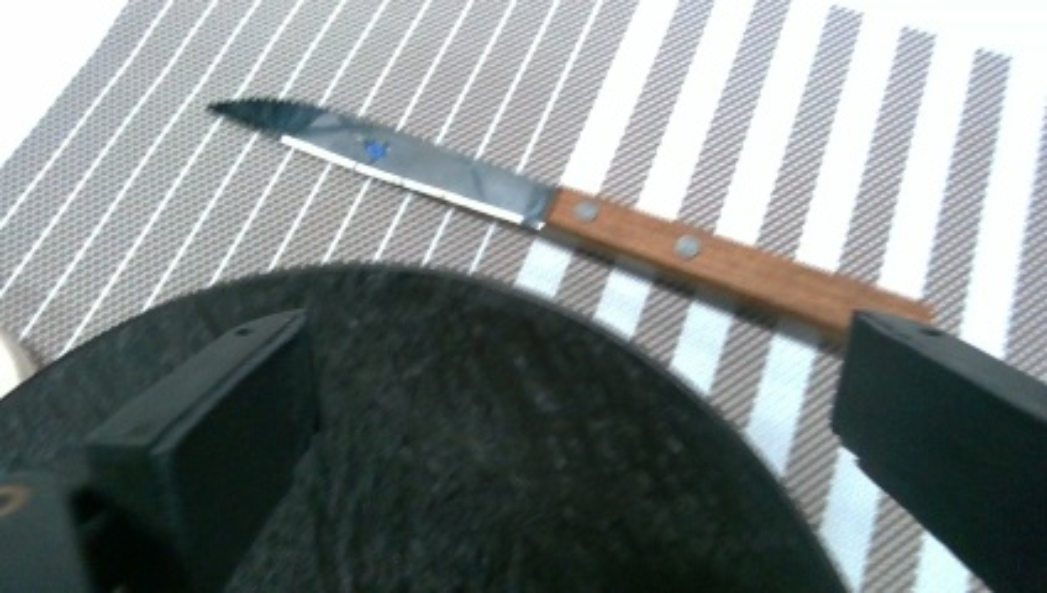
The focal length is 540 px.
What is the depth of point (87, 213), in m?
0.151
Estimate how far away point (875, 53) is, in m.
0.165
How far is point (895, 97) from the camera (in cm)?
16.0
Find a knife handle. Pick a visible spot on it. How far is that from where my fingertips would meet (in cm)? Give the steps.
Where the fingertips would meet: at (565, 327), depth ~ 11.2 cm
Knife handle: at (813, 295), depth ~ 13.0 cm
Forward = object depth - fingertip depth = 13.0 - 11.2 = 1.8 cm
Right of the fingertips ~ 6.2 cm
Down from the fingertips ~ -0.7 cm
Distance = sqrt(forward**2 + right**2 + down**2) = sqrt(1.8**2 + 6.2**2 + (-0.7)**2) = 6.5 cm
